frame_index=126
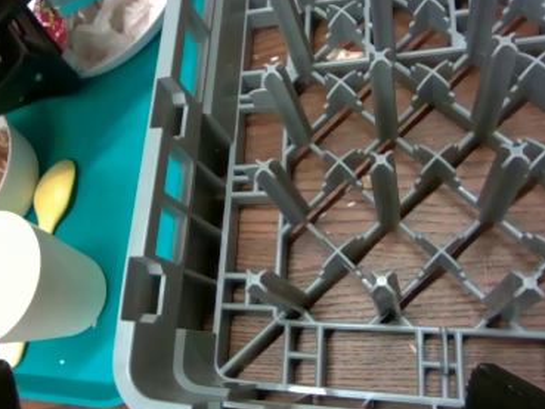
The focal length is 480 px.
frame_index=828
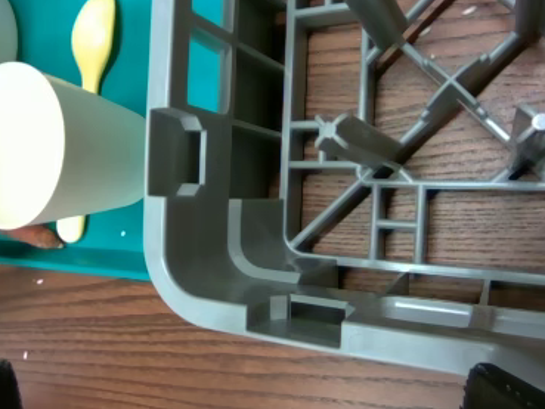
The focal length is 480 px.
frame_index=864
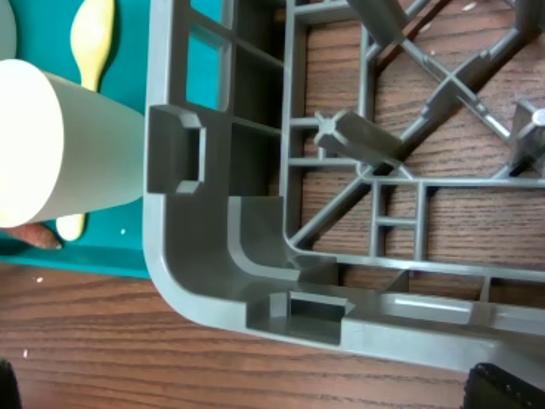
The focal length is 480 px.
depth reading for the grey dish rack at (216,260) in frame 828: 18.1 centimeters
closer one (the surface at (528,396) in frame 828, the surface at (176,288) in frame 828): The surface at (528,396) in frame 828
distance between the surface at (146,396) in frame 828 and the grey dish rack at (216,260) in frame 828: 15.6 centimeters
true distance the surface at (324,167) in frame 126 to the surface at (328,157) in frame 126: 2.9 centimeters
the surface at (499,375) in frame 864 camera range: 8.8 centimeters
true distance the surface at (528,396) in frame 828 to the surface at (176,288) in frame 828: 10.4 centimeters
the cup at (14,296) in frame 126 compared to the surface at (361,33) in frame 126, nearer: The cup at (14,296) in frame 126
